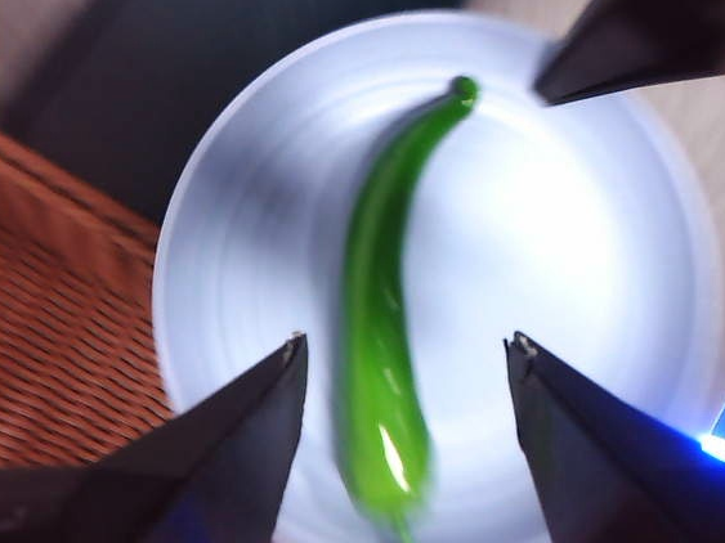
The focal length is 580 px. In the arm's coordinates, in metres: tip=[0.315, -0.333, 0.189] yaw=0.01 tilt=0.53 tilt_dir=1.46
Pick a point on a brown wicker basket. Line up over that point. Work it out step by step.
Brown wicker basket: pixel (75, 389)
Spot straight below the gripper: (387, 342)
Offset right in the image ≈ -0.145 m
Offset up in the image ≈ -0.021 m
Image right, in the arm's axes = (cos(yaw), sin(yaw)) = (cos(0.01), sin(0.01)) = (1.000, 0.010)
Image up, in the arm's axes = (-sin(yaw), cos(yaw)) = (-0.010, 1.000)
Move = offset right × image right + offset up × image up = -0.145 × (1.000, 0.010) + (-0.021) × (-0.010, 1.000) = (-0.145, -0.022) m
Goal = tip + move = (0.315, -0.333) + (-0.145, -0.022) = (0.170, -0.355) m
Length of the move = √((-0.145)² + (-0.022)²) = 0.147 m
Lined up before moving (within 0.02 m)? 0.147 ≥ 0.02, so no
